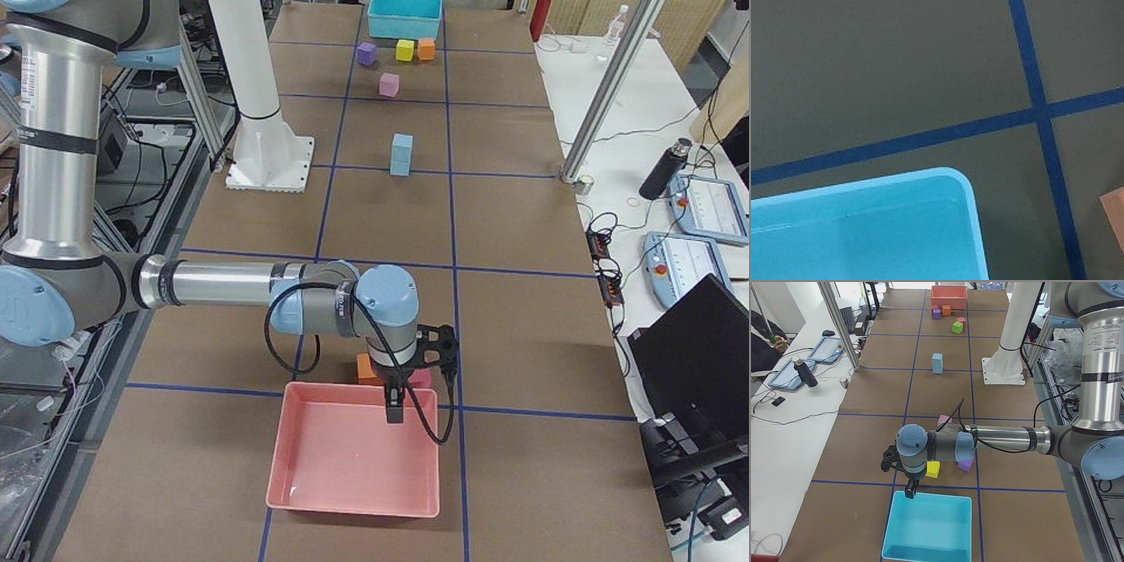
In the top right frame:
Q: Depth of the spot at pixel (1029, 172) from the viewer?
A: That's 38.3 cm.
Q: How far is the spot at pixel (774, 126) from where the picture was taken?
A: Somewhere near 40.2 cm.
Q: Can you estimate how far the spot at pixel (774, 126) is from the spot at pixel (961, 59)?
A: It comes to 13.6 cm.
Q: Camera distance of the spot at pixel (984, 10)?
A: Roughly 40.0 cm from the viewpoint.
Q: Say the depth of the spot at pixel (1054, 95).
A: I'd estimate 38.9 cm.
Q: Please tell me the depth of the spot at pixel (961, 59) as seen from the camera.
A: Roughly 39.7 cm from the viewpoint.
